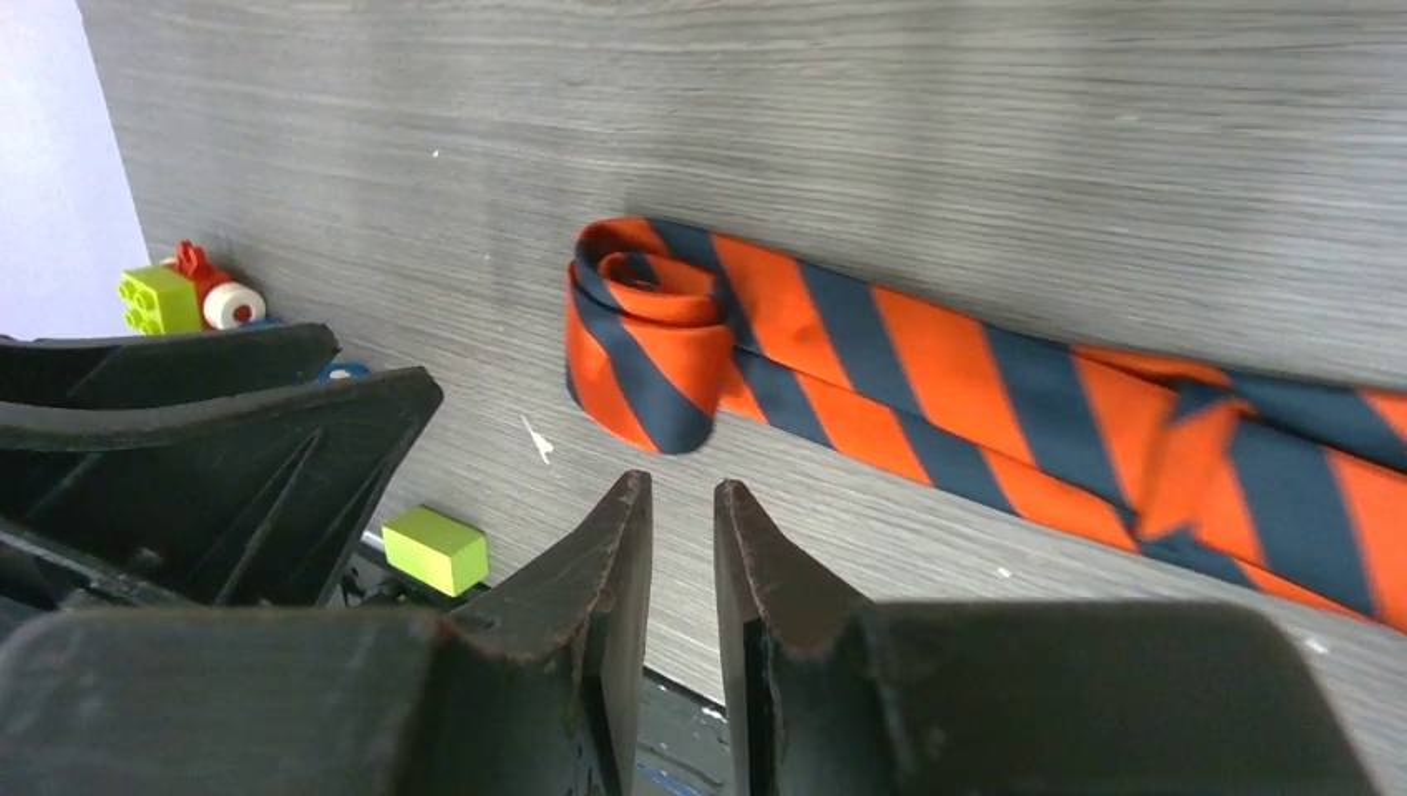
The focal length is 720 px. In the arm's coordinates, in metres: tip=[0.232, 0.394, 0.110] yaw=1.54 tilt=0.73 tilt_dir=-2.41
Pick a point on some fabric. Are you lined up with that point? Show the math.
Fabric: pixel (1203, 465)
Spot straight below the gripper: (838, 375)
Offset right in the picture ≈ 0.095 m
Offset up in the picture ≈ -0.005 m
Picture right, in the arm's axes = (cos(yaw), sin(yaw)) = (cos(1.54), sin(1.54)) = (0.031, 1.000)
Picture up, in the arm's axes = (-sin(yaw), cos(yaw)) = (-1.000, 0.031)
Move = offset right · picture right + offset up · picture up = 0.095 · (0.031, 1.000) + (-0.005) · (-1.000, 0.031) = (0.008, 0.095) m
Goal = tip + move = (0.232, 0.394) + (0.008, 0.095) = (0.240, 0.489) m
Distance to move = √(0.008² + 0.095²) = 0.095 m
Lined up (within 0.02 m)? 0.095 ≥ 0.02, so no
